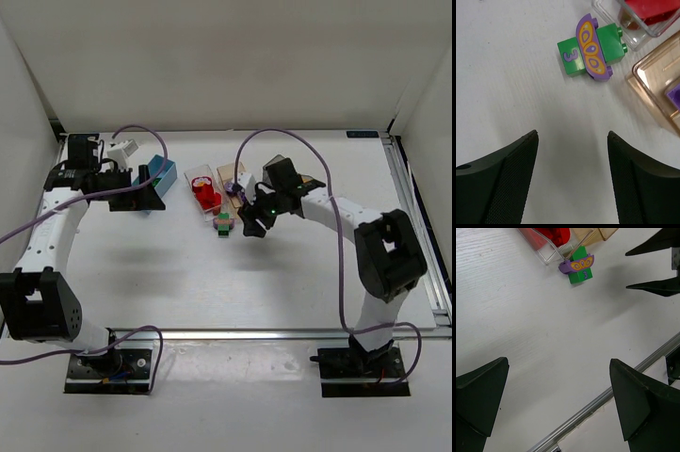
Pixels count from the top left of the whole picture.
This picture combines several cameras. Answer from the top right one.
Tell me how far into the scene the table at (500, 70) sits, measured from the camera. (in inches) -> roughly 8.6 in
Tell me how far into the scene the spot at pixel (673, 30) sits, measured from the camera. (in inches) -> roughly 7.3 in
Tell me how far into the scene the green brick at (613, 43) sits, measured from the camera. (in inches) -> roughly 6.6 in
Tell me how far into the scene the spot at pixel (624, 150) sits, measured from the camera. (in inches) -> roughly 3.9 in
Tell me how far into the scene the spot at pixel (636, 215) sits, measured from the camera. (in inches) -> roughly 2.9 in
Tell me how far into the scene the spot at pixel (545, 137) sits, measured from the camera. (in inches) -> roughly 8.6 in
